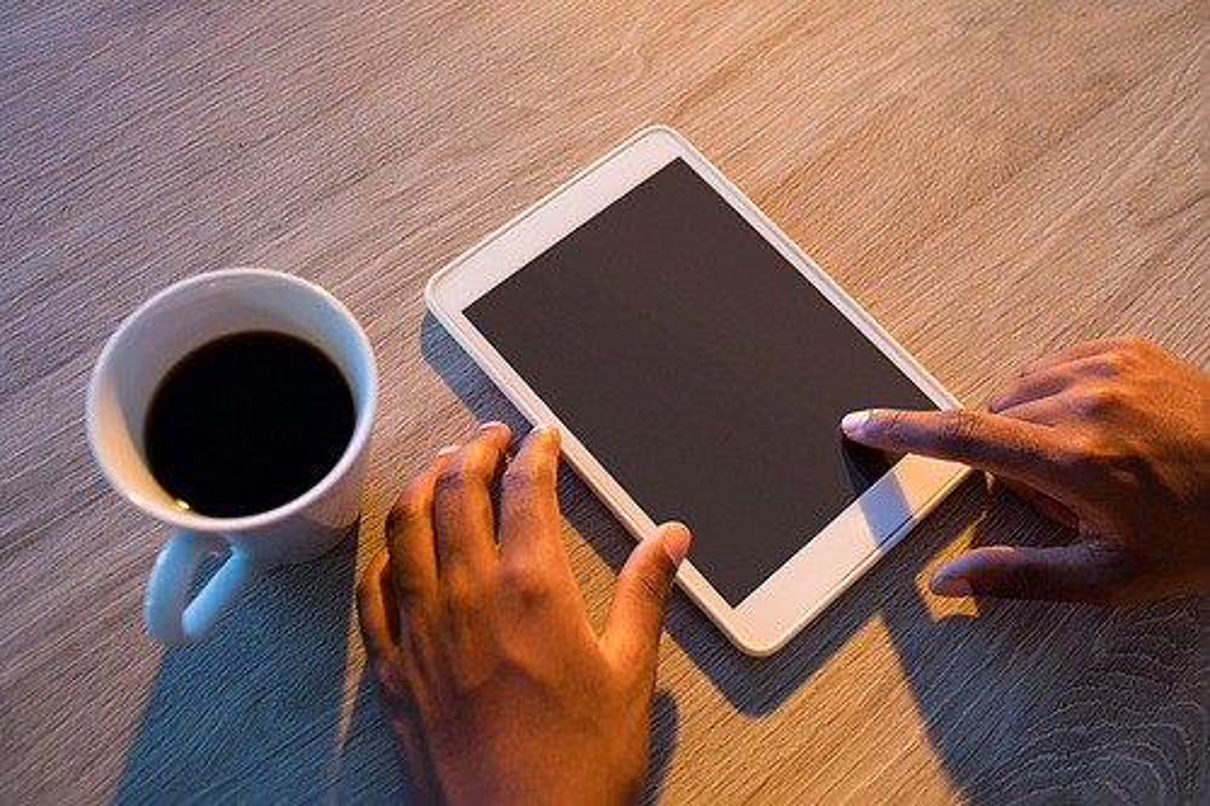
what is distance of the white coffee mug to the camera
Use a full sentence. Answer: From where the picture was taken, the white coffee mug is about 26.3 centimetres away.
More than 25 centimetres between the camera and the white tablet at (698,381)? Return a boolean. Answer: true
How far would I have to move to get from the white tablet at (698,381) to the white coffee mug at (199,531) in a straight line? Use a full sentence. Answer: The estimated distance from the white coffee mug at (199,531) to the white tablet at (698,381) is 18.8 centimetres.
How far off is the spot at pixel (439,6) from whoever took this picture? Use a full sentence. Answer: The spot at pixel (439,6) appears at a camera distance of 40.5 centimetres.
